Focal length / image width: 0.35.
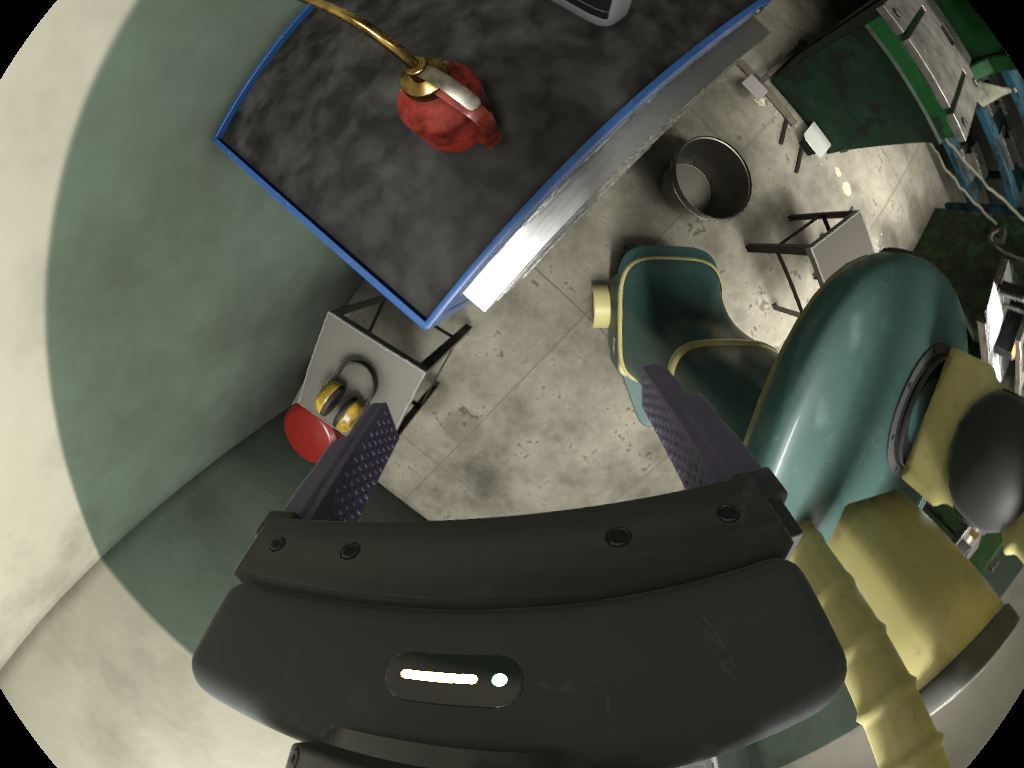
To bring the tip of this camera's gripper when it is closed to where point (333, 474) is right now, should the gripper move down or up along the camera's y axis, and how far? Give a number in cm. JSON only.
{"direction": "down", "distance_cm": 2.2}

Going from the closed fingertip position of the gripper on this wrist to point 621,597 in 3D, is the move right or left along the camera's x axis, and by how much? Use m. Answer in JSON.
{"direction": "right", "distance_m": 0.016}

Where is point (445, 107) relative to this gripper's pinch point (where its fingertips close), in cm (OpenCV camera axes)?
(-5.4, -23.3, 7.5)

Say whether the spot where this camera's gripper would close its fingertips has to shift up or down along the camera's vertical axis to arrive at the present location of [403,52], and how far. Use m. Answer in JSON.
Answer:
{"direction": "up", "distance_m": 0.237}

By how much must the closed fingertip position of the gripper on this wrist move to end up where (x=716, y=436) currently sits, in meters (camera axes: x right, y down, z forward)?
(0.058, 0.006, -0.062)

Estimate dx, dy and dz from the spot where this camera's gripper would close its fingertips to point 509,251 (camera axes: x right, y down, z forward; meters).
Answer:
(-0.003, -0.155, 0.225)

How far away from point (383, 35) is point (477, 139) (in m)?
0.15

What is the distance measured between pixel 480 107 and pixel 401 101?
0.08 metres

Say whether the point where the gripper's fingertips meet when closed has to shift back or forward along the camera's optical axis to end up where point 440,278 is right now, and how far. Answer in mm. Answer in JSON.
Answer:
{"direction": "forward", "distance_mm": 210}

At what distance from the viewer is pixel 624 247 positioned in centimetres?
120.0

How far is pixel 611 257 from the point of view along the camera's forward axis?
121.8 centimetres

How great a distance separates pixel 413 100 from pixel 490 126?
0.07m

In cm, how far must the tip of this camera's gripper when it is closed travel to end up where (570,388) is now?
127.4

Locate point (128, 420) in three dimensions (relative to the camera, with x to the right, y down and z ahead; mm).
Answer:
(-849, 81, 463)

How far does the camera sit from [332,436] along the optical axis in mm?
1164

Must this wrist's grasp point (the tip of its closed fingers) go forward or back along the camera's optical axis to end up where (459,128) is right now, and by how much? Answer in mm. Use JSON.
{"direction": "forward", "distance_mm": 101}

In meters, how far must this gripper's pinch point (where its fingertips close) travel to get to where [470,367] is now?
1.27

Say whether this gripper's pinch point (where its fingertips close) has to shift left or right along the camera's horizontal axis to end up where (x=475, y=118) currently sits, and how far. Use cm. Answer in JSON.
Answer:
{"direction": "left", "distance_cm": 2.8}

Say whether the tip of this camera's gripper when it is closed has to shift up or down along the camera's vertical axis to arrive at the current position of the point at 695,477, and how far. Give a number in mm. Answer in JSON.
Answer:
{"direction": "down", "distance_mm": 18}

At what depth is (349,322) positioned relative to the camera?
819 millimetres
